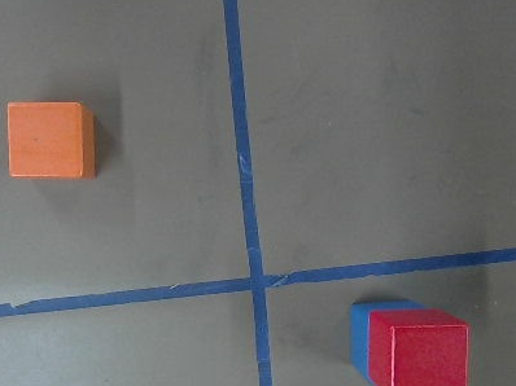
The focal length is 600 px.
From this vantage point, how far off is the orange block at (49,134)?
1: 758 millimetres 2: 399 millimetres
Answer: 2
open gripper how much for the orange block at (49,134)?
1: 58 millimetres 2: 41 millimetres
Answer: 1
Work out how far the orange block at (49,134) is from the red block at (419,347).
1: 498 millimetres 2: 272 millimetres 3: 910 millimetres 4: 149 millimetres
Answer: 2
